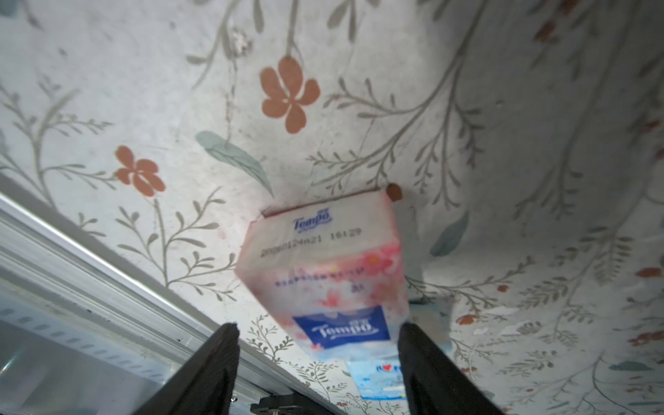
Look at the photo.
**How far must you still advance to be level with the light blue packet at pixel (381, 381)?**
Approximately 0.5 inches.

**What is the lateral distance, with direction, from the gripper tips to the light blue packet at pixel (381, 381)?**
Right by 1.3 inches.

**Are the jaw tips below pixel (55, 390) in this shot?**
No.

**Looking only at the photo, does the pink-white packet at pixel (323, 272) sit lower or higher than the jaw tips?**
Higher.

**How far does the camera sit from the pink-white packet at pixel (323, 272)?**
Approximately 2.7 inches.

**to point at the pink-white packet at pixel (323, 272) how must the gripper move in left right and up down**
Left by 0.0 inches, then up by 1.6 inches.

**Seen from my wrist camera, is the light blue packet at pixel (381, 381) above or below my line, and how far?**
Down by 2.1 inches.

